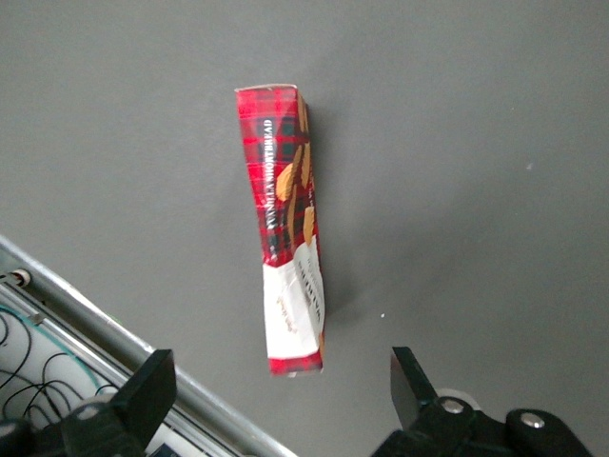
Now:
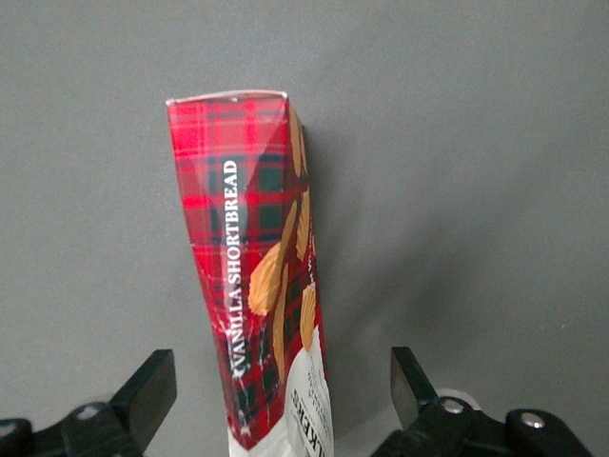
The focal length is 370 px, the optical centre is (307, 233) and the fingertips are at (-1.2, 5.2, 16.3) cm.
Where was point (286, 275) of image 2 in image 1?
[295, 192]
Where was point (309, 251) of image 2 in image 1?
[310, 185]
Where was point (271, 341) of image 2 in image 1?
[287, 220]
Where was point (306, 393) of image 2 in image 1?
[307, 268]
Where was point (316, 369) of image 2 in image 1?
[313, 261]
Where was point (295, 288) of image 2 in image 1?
[300, 204]
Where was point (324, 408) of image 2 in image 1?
[319, 287]
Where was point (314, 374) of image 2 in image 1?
[312, 262]
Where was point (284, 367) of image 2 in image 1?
[294, 243]
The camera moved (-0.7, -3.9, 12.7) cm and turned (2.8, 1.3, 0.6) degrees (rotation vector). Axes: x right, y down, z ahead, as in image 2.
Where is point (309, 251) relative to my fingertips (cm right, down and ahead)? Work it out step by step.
In image 1: (310, 185)
Lens distortion: small
Without the rotation = (310, 185) rotated by (-2.8, -1.3, -0.6) degrees = (301, 203)
Parallax in y = 203 − 251 = -48 px
Pixels from centre = 203 − 233 = -30 px
Depth = (focal length × move down − pixels from centre × move ahead) ÷ parallax = (370 × (-3.9) − (-30) × 12.7) ÷ (-48) = (-1443 − (-381)) ÷ (-48) = -1062 ÷ (-48) = 22.1 cm
Right of the camera = (x − centre x) × depth ÷ focal length = (309 − 307) × 22.1 ÷ 370 = 0.1 cm
Down from the camera = (y − centre y) × depth ÷ focal length = (251 − 233) × 22.1 ÷ 370 = 1.1 cm
Offset = (right, down, depth) − fingertips = (0.1, 1.1, 22.1) − (-1.2, 5.2, 16.3) = (1.3, -4.1, 5.8) cm
Between the fingers? no
